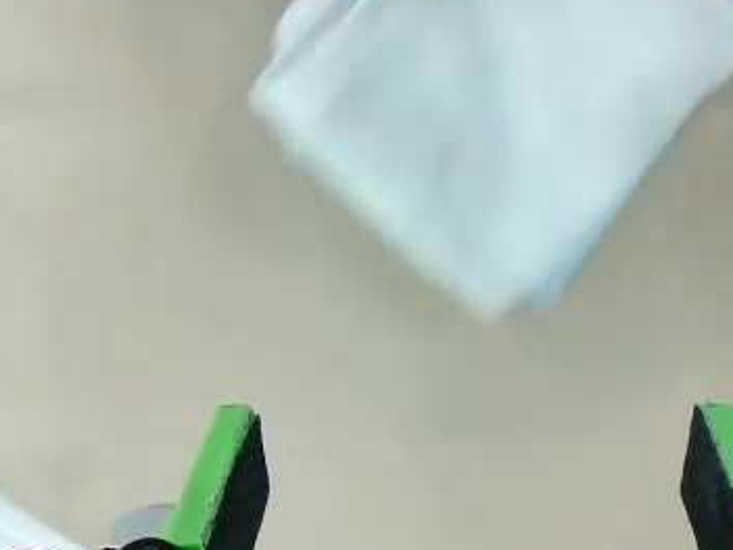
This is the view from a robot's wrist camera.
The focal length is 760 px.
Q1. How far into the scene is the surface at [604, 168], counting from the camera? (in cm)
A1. Its depth is about 34.8 centimetres.

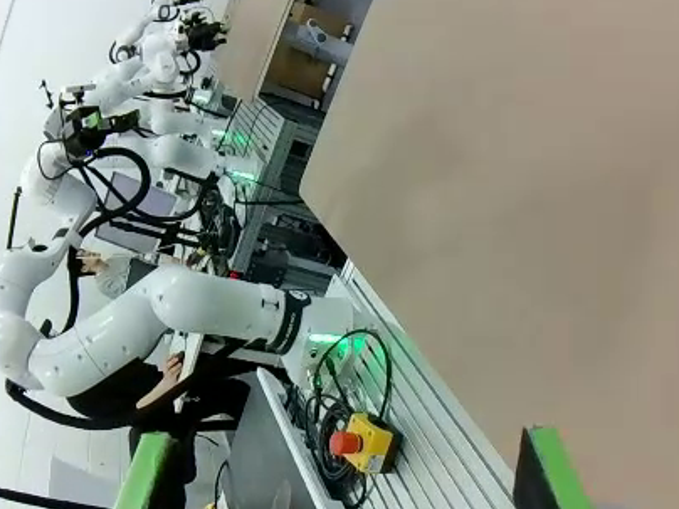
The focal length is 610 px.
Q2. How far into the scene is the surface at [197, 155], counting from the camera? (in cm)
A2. Its depth is about 213.7 centimetres.

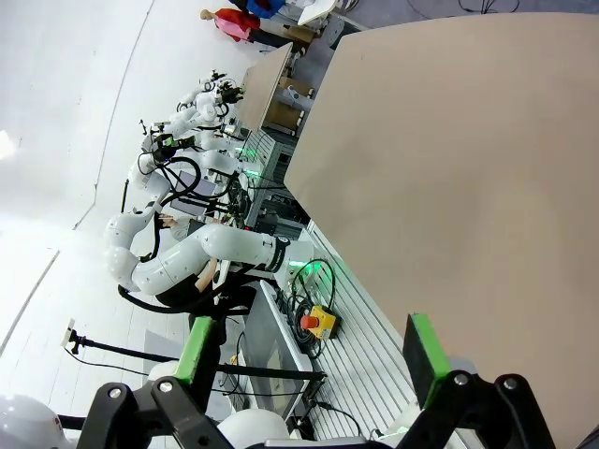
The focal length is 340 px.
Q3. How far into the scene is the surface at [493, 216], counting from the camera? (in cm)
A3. Its depth is about 42.6 centimetres.

